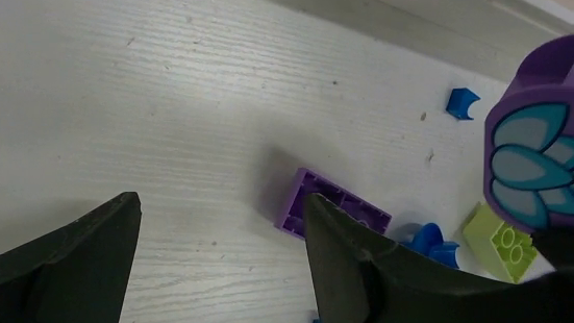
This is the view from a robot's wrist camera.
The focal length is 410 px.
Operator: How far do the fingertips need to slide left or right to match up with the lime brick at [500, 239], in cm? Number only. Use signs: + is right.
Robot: 17.4
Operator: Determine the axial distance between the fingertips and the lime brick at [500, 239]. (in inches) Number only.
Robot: 1.6
